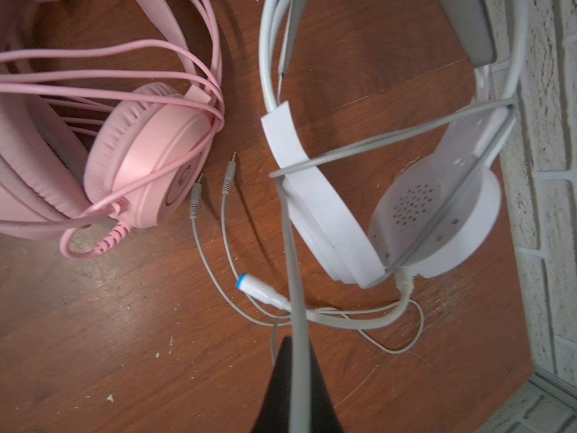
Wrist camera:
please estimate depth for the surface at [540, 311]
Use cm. 47.0 cm
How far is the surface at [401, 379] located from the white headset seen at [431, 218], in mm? 318 mm
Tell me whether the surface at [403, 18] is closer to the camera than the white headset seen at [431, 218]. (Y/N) N
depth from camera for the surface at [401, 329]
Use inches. 14.3 in
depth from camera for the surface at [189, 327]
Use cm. 26.8 cm
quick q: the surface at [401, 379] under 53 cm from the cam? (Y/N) Y
